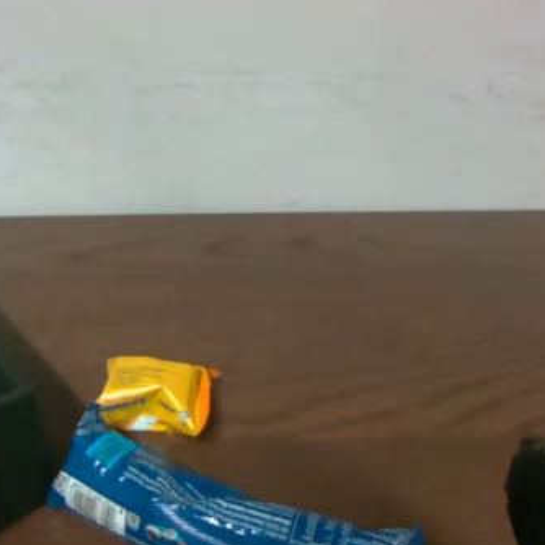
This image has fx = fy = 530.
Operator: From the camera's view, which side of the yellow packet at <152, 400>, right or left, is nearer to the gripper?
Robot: right
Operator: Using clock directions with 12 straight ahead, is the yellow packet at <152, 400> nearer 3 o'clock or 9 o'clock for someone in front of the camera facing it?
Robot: 3 o'clock
